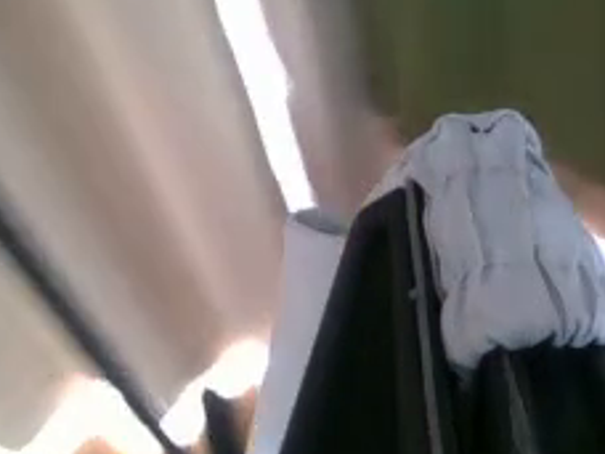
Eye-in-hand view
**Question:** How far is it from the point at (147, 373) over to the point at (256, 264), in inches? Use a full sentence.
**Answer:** The actual distance between the point at (147, 373) and the point at (256, 264) is close to 7.9 inches.

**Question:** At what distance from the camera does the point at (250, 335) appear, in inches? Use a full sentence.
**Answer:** The point at (250, 335) has a depth from the camera of 40.2 inches.

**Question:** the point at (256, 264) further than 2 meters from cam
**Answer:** Nope.

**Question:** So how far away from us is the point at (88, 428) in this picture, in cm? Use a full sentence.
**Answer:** The depth of the point at (88, 428) is 106.7 centimeters.

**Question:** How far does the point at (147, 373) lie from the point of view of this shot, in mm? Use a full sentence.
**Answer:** The camera sees the point at (147, 373) at a depth of 979 millimeters.

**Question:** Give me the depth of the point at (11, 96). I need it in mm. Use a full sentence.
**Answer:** In camera coordinates, the point at (11, 96) has a depth of 668 millimeters.

